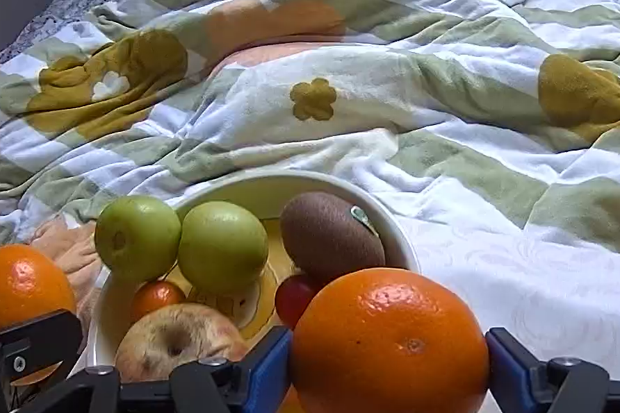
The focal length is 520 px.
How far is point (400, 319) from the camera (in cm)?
11.9
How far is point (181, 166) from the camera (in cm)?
67.2
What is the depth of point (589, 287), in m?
0.275
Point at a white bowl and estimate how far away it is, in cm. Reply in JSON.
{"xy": [265, 193], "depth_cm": 32.3}
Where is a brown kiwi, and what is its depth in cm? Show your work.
Pixel: (330, 240)
Edges: (284, 245), (368, 222)
Size in the image = sqrt((368 - 284)**2 + (245 - 222)**2) = 87 px
Physical size ~ 4.7 cm
Distance from the camera = focal length * physical size / size in the image = 520 * 4.7 / 87 = 28.1 cm
